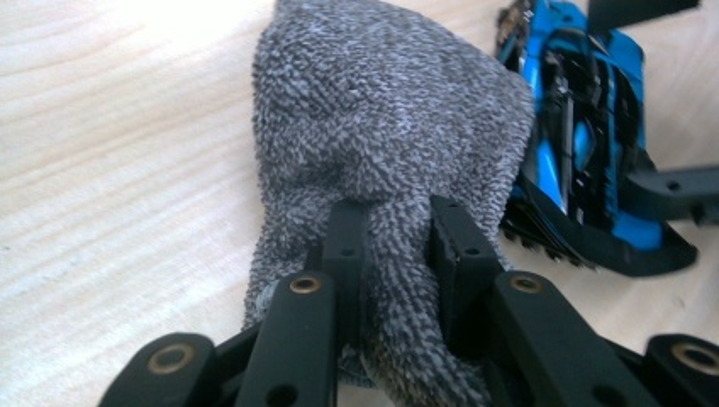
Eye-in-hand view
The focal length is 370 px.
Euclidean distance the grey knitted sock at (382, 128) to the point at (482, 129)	35 mm
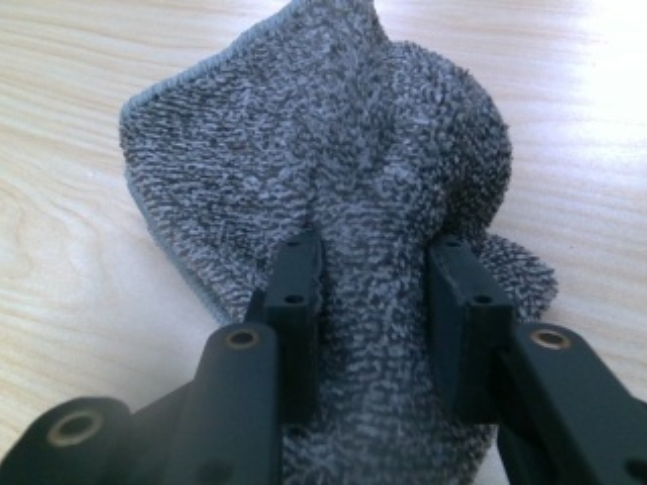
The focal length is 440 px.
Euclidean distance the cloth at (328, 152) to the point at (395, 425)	58 mm
